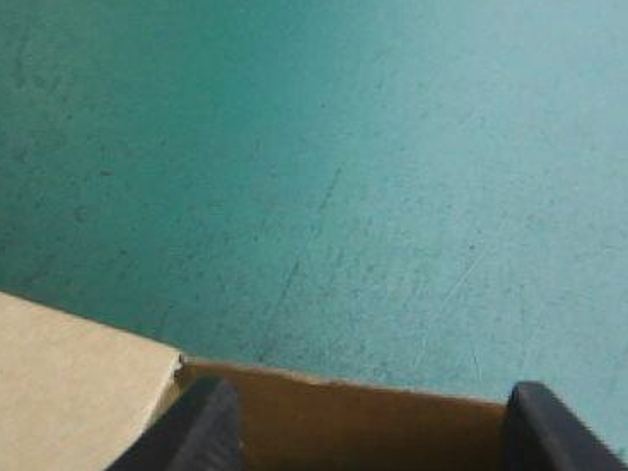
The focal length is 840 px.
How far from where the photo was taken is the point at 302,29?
0.473 metres

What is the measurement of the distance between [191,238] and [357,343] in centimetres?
10.2

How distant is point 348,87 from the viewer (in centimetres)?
45.9

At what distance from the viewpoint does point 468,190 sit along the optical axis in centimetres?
43.2

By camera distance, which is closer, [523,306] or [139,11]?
[523,306]

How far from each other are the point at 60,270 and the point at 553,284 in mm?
249

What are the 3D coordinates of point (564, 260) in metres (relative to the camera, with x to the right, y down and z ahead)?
(0.125, 0.012, 0.415)

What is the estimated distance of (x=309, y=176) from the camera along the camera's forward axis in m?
0.444

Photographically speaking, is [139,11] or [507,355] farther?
[139,11]

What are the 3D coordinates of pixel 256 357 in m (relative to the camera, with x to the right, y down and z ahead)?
(-0.028, 0.060, 0.415)

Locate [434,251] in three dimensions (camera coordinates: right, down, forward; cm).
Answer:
(6.1, 0.8, 42.4)

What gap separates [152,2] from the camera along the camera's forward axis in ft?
1.604

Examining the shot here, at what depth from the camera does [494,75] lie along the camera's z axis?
0.452 metres

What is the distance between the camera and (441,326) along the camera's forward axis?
41.1 centimetres

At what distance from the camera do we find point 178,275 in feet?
1.421

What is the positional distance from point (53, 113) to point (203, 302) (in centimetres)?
14.0

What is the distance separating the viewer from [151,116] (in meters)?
0.465

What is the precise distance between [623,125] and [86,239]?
0.286 metres

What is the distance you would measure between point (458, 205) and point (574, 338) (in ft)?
0.287

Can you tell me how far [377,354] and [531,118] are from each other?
150 millimetres
